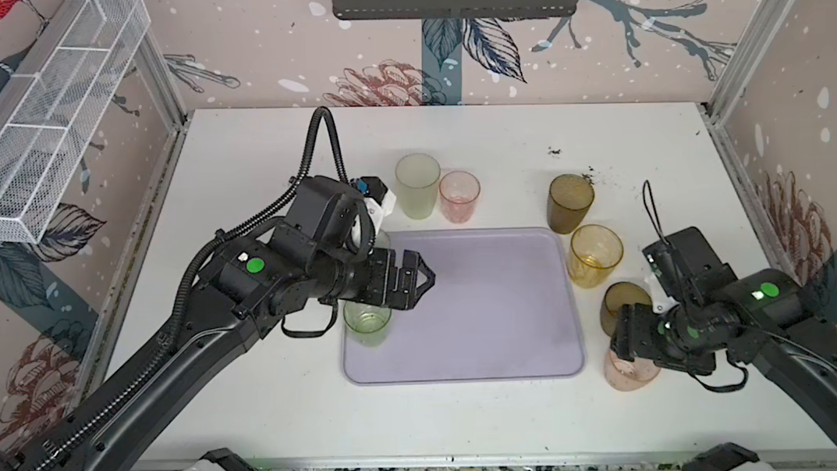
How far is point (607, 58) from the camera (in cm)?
118.4
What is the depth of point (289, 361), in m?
0.879
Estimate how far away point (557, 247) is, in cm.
100.1
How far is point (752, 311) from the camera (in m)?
0.516
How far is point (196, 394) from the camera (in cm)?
47.3
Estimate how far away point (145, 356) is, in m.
0.453
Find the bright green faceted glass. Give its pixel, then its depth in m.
(370, 323), 0.914 m
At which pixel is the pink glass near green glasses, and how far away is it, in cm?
(459, 190), 105.6 cm
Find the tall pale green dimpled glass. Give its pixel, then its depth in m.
(416, 175), 0.986 m
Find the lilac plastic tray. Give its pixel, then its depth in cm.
(492, 304), 94.3 cm
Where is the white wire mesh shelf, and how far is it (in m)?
(4, 199), 0.703 m
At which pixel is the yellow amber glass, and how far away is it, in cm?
(595, 250), 98.1 cm
